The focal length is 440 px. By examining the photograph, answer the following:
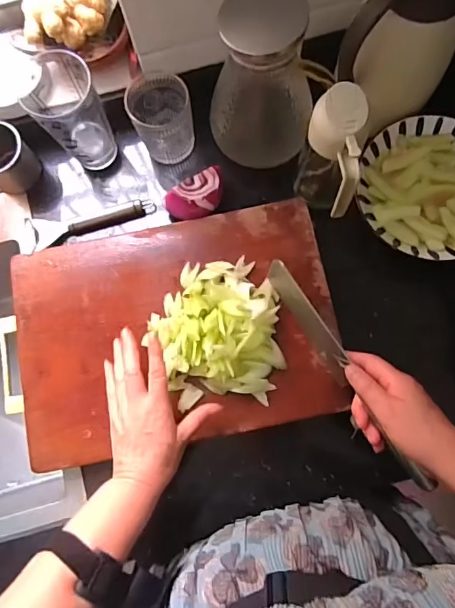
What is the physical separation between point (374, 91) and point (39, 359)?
524 mm

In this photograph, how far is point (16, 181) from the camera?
23.98 inches

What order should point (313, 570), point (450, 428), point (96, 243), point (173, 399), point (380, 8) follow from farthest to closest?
point (96, 243) → point (173, 399) → point (380, 8) → point (450, 428) → point (313, 570)

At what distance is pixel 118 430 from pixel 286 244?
300 mm

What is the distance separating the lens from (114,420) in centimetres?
49.7

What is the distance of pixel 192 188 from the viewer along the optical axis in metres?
0.571

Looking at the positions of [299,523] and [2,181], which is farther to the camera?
[2,181]

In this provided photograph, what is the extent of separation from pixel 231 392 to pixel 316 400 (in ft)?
0.341

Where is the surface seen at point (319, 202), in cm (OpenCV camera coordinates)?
(12.9, -14.2, 61.7)

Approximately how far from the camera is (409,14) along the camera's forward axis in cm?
43.5

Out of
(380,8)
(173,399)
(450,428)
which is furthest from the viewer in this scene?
(173,399)

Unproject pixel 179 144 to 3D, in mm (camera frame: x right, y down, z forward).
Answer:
(-66, -222, 613)

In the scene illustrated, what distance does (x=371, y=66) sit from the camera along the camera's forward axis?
1.644 ft

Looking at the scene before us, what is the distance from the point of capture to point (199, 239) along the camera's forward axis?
1.920ft

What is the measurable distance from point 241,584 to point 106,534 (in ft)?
0.458

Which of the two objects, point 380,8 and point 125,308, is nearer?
point 380,8

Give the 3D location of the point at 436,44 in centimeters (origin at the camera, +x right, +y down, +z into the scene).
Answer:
(23.5, -29.1, 48.8)

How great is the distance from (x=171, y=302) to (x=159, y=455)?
0.188 m

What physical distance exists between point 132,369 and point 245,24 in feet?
1.239

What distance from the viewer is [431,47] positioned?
488mm

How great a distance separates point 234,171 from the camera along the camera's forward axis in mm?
653

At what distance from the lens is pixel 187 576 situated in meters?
0.396

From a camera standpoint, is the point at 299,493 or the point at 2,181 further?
the point at 2,181
